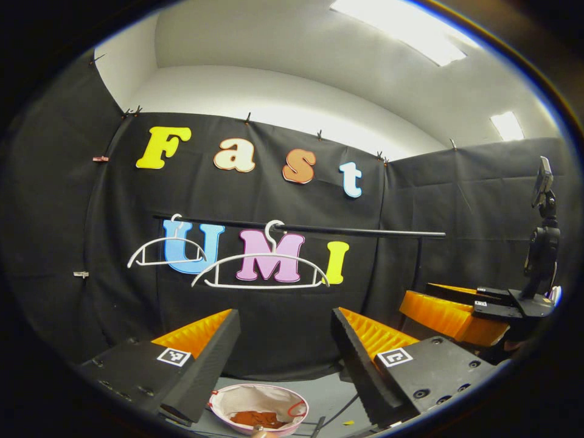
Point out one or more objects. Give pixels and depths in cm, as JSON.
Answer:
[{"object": "black rail", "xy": [359, 231], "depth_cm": 40.1}]

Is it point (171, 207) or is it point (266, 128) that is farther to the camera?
point (266, 128)

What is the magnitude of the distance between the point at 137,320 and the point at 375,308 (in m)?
1.41

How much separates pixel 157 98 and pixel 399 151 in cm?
266.1

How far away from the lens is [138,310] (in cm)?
72.7

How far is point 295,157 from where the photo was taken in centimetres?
113.9

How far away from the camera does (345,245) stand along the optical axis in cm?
111.9

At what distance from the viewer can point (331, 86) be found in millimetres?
1820

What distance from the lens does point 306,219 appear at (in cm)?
109.7

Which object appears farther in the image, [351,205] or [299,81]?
[299,81]

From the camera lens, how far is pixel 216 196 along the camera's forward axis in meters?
0.98

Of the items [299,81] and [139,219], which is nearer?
[139,219]

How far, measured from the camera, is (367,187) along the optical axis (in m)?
1.22

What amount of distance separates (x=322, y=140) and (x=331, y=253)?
0.84m

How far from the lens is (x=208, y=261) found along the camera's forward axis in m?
0.90

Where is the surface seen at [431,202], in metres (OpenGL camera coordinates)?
(0.829, 0.113, -0.934)

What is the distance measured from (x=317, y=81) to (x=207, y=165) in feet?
6.35

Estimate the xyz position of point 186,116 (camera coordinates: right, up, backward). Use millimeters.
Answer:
(-694, 782, -983)
